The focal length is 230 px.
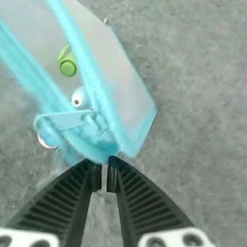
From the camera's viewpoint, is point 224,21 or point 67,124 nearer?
point 67,124

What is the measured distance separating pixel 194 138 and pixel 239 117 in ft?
0.237

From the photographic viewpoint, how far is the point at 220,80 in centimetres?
32.2

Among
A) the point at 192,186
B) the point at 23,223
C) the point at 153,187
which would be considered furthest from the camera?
the point at 192,186

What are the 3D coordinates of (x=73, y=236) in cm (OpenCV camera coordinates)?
(-1.8, 4.1, 8.3)

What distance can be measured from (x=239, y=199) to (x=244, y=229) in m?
0.038

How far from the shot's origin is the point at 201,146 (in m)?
0.304

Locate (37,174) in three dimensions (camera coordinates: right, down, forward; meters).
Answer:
(-0.099, 0.059, 0.270)

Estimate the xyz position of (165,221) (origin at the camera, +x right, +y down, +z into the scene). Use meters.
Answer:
(0.015, 0.036, 0.085)

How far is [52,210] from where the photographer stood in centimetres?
8.9

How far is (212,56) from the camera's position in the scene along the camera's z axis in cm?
32.5

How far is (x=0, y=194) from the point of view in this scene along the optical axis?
26.2 cm

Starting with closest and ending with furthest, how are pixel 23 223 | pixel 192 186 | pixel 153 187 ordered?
pixel 23 223, pixel 153 187, pixel 192 186

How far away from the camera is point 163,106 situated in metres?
0.303

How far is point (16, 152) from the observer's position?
269 millimetres

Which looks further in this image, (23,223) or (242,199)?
(242,199)

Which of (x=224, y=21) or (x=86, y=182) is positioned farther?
(x=224, y=21)

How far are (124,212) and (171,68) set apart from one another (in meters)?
0.253

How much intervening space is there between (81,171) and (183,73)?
240 millimetres

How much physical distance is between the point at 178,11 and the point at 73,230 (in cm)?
32.5

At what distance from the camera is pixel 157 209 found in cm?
9.2

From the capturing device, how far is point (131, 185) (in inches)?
4.23

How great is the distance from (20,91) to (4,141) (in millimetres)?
61
